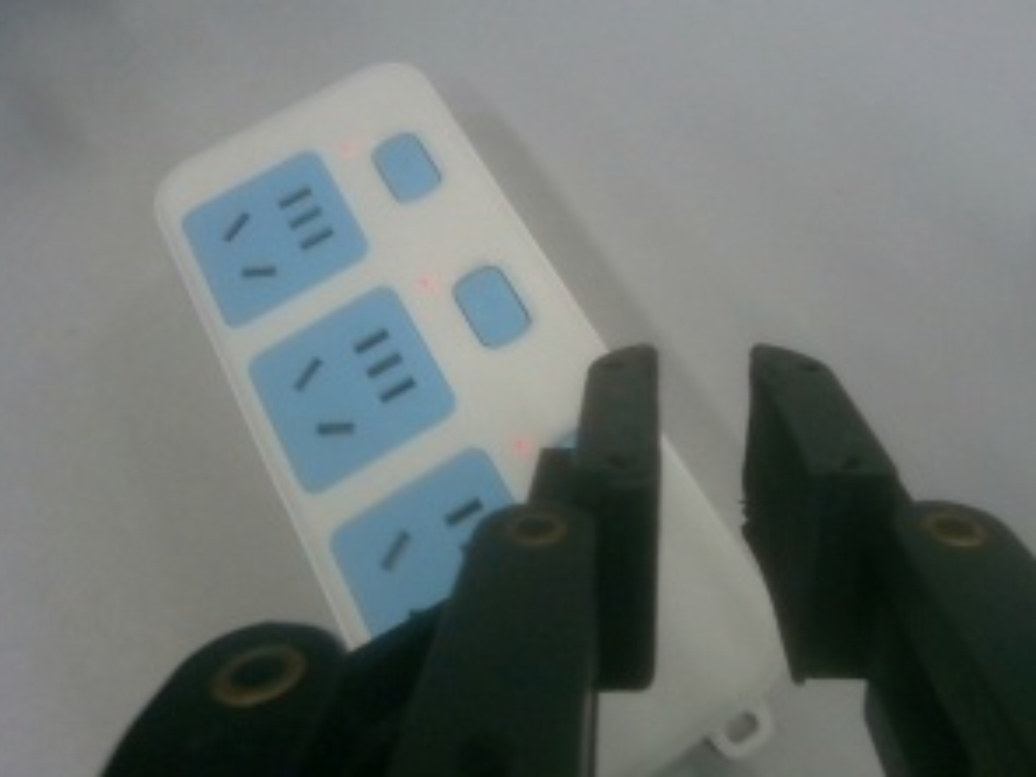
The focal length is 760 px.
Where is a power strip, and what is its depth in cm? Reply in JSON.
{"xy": [407, 344], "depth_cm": 15.8}
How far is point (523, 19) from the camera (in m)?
0.224
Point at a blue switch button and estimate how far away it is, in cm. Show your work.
Location: (491, 302)
Endpoints: (468, 321), (516, 292)
Span in pixels = sqrt((516 - 468)^2 + (321 - 292)^2) = 56 px
Real span ≈ 1.2 cm
Distance from the camera = focal length * real span / span in pixels = 760 * 1.2 / 56 = 16.3 cm
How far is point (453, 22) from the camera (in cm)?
22.4
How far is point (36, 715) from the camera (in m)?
0.163
